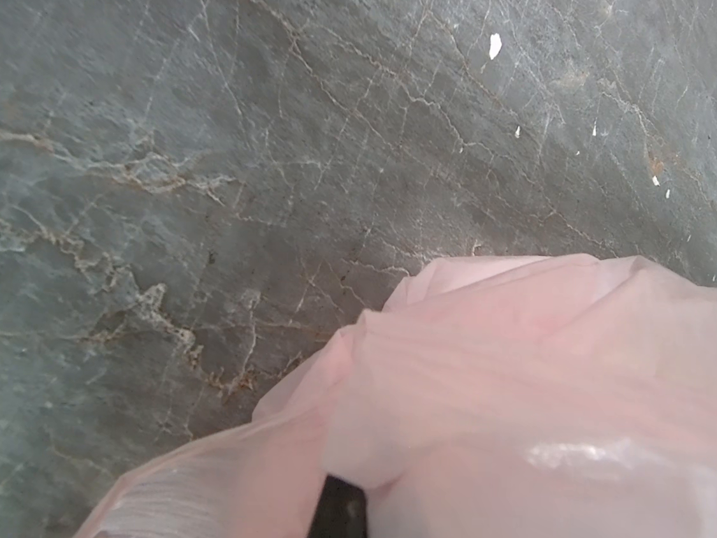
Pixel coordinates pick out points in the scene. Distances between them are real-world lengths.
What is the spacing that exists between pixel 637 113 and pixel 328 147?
18.0 cm

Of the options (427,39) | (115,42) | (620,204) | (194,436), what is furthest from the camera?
(620,204)

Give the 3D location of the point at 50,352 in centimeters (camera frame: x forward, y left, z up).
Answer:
(10.5, 7.2, -1.7)

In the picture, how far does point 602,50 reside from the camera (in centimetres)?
19.5

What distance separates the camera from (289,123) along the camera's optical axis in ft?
0.413

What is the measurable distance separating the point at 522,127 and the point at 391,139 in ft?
0.219

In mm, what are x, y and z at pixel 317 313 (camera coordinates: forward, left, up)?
(137, 12, -12)

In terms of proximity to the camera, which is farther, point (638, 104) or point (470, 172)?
point (638, 104)

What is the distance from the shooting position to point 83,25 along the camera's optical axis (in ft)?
0.326

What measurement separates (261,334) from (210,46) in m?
0.077

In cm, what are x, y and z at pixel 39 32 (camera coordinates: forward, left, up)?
(9.6, 7.4, 5.2)

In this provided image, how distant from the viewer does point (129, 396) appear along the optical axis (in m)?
0.115

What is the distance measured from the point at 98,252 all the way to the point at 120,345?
0.022 m

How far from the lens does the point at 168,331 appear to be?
4.61 inches

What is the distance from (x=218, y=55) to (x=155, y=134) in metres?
0.027

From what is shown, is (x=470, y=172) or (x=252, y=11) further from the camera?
(x=470, y=172)

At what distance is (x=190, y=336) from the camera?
0.120m

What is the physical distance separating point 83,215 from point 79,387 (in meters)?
0.038

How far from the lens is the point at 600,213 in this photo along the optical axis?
203 millimetres

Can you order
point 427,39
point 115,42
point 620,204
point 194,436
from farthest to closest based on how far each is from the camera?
point 620,204 > point 427,39 > point 194,436 > point 115,42

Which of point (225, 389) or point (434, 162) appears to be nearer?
point (225, 389)

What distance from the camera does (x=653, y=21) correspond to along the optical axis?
0.705 feet

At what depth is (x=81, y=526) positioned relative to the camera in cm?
11.3
